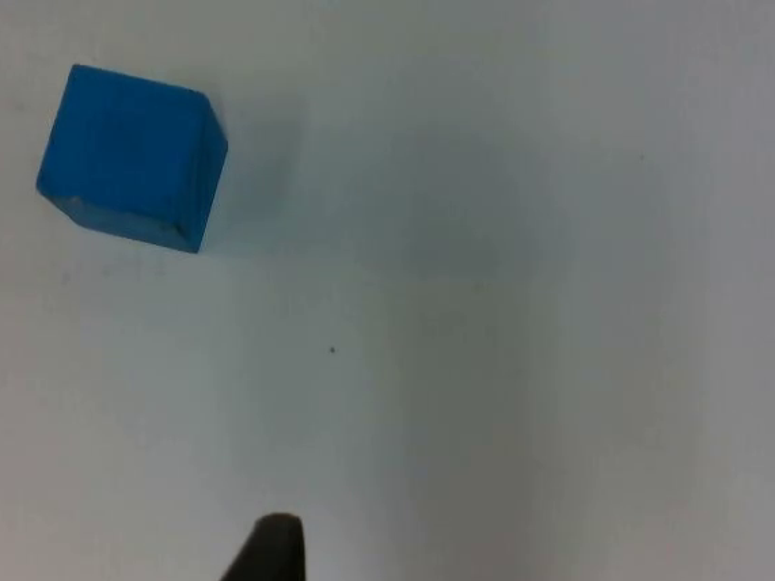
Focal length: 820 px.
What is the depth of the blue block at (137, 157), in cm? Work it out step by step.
Physical size: about 6.5 cm
Edge pixels: (52, 134), (217, 180)
Apparent size = sqrt((217 - 52)^2 + (180 - 134)^2) = 171 px
Depth = focal length * physical size / apparent size = 820 * 6.5 / 171 = 31.2 cm
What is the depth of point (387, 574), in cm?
32.0
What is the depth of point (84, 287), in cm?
34.0
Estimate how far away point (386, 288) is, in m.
0.336
